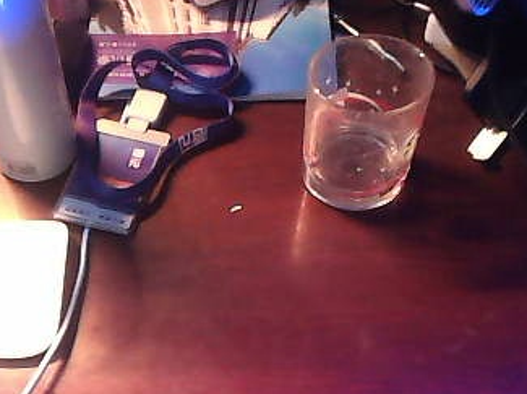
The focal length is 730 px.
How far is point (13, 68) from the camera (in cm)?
46.0
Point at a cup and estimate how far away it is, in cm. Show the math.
Pixel: (372, 81)
Edges: (358, 209), (375, 35)
Span in the image = sqrt((375 - 358)^2 + (209 - 35)^2) = 175 px
Physical span: about 11.2 cm
Depth = focal length * physical span / span in the image = 730 * 11.2 / 175 = 46.7 cm
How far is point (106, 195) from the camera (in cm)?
52.1
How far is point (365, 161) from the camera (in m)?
0.47
